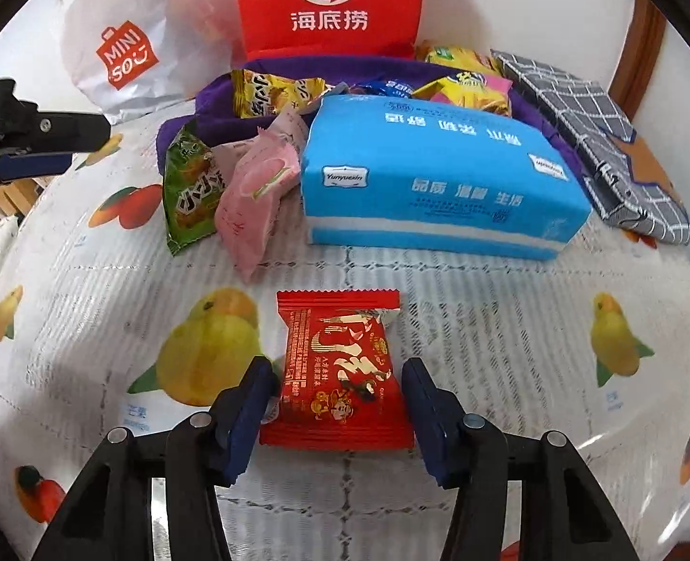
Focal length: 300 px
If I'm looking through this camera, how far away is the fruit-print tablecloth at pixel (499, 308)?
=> 14.4 cm.
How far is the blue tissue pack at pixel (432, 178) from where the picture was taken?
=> 11.9 cm.
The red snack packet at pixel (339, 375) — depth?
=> 10.6 cm.
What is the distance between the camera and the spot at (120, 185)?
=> 20.7 cm.
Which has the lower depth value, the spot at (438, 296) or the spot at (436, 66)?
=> The spot at (438, 296).
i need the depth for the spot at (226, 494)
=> 9.0 cm.
